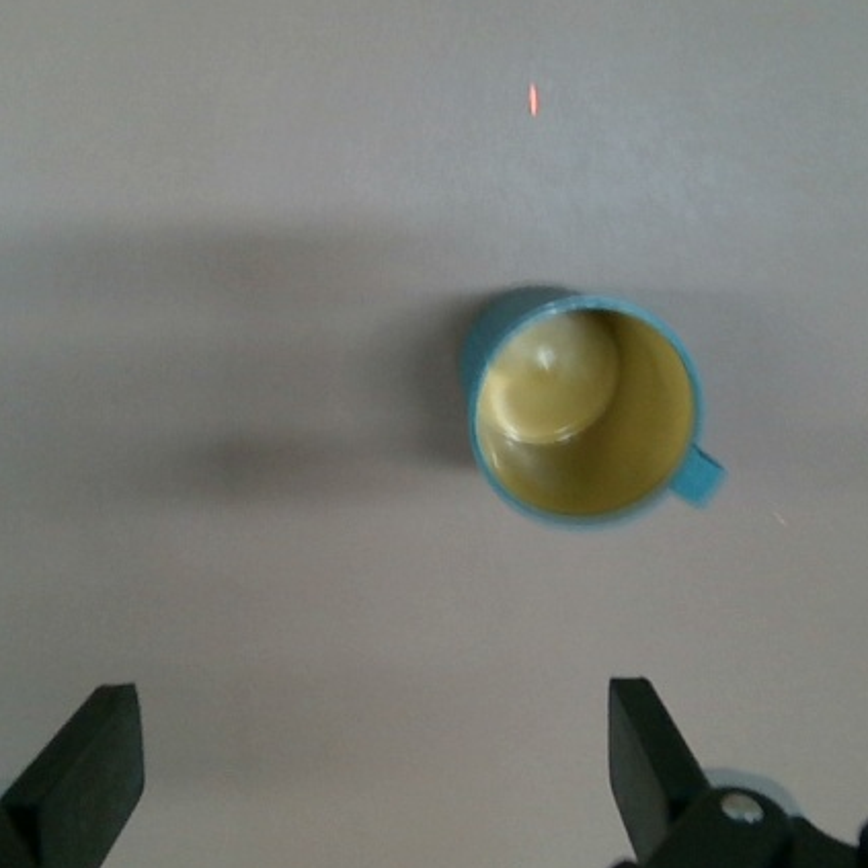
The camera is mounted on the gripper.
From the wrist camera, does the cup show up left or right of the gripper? To center on the cup, the arm must translate right.
